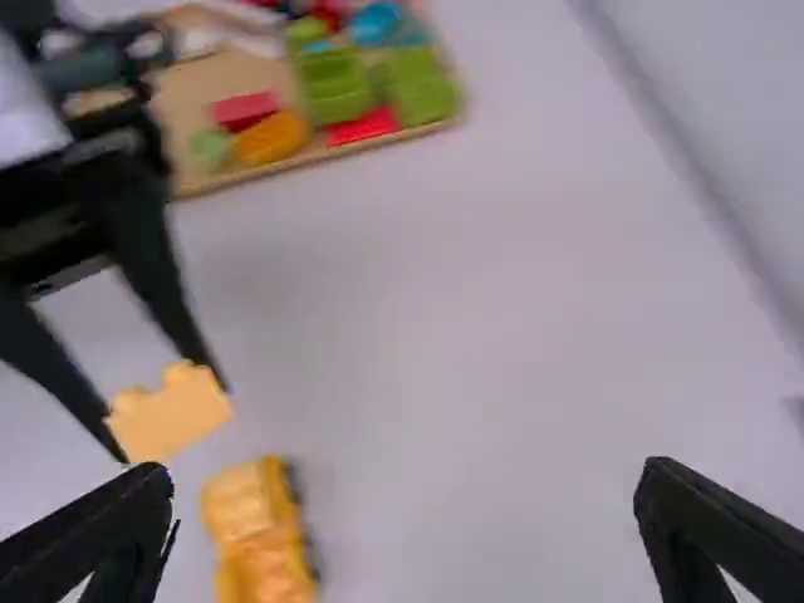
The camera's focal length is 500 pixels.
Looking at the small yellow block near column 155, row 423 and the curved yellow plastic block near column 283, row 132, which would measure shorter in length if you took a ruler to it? small yellow block
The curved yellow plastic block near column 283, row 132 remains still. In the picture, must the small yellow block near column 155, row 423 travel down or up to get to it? up
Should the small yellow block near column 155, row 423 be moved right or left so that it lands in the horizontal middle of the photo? right
